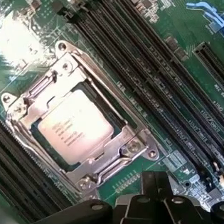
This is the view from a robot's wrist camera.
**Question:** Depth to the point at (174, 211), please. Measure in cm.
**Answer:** Close to 9.9 centimetres.

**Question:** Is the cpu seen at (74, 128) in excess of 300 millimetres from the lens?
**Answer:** no

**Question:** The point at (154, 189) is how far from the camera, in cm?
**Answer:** About 12.3 centimetres.

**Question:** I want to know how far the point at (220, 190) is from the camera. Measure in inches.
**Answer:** 6.6 inches, roughly.

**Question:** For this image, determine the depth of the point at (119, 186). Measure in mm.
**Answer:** It's 201 millimetres away.

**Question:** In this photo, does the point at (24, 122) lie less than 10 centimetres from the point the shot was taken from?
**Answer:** no

